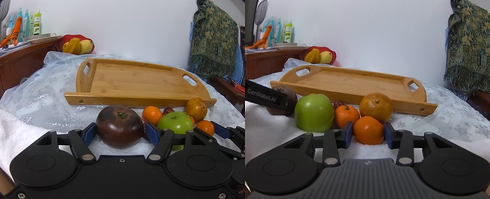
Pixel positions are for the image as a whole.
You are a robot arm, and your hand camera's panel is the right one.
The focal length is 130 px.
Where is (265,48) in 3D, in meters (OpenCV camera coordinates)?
(-0.535, -0.258, 0.465)

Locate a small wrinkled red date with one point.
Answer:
[337,104]

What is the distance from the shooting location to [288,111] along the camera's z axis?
18.0 cm

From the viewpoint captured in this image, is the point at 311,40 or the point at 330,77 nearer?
the point at 330,77

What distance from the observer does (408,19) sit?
25.82 inches

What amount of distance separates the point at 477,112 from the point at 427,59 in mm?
520

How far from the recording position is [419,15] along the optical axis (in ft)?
2.077

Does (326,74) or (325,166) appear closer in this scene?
(325,166)

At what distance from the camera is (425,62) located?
2.412 ft

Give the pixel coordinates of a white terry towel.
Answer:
(475,147)

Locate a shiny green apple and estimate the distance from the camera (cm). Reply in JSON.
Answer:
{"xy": [314, 113], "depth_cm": 14.7}

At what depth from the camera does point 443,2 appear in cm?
55.6

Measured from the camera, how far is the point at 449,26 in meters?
0.593

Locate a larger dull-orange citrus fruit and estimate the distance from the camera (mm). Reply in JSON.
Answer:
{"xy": [376, 105], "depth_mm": 182}

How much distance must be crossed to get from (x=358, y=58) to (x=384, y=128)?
72.5 centimetres

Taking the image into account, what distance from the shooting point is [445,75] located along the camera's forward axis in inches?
26.45

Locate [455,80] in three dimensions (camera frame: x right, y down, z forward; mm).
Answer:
(482, -100, 572)

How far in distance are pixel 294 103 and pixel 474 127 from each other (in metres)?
0.375

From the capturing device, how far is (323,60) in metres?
0.621

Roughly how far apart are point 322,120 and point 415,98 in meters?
0.209

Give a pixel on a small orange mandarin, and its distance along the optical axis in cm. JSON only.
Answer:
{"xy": [368, 130], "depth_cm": 13.0}

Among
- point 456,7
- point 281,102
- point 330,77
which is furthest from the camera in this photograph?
point 456,7
